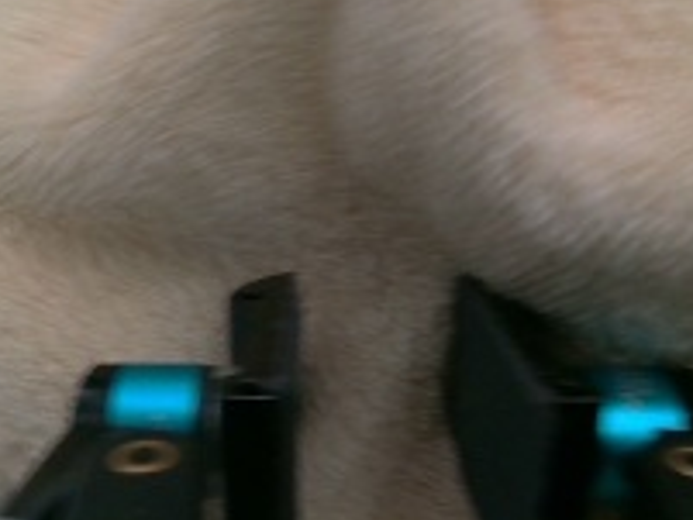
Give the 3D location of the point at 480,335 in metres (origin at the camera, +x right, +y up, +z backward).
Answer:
(0.016, -0.009, -0.091)

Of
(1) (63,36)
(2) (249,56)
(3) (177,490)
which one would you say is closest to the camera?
(3) (177,490)

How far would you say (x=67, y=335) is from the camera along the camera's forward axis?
112mm

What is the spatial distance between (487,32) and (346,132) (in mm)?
21

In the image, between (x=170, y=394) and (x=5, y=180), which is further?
(x=5, y=180)

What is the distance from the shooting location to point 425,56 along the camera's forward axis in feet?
0.298

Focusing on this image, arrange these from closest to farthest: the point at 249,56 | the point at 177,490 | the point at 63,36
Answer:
the point at 177,490 < the point at 249,56 < the point at 63,36

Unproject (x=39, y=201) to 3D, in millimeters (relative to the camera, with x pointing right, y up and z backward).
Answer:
(-45, 9, -107)

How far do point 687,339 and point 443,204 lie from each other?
1.29 inches

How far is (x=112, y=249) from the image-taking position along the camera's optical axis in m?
0.112

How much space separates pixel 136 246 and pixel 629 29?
72 millimetres

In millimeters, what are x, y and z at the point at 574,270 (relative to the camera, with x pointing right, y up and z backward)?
(26, -1, -88)

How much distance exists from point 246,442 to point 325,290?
0.035 m

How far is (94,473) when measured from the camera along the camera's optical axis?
6.7 centimetres

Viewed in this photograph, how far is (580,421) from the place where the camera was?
0.076 metres

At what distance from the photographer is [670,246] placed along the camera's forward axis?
84 mm

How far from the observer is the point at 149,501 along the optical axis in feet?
0.208

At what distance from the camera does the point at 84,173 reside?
0.340 ft

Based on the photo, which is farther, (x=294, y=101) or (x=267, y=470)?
(x=294, y=101)

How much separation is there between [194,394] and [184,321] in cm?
3.4

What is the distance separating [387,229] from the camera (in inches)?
4.07

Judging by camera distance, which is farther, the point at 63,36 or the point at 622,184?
the point at 63,36

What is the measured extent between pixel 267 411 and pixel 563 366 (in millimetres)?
33
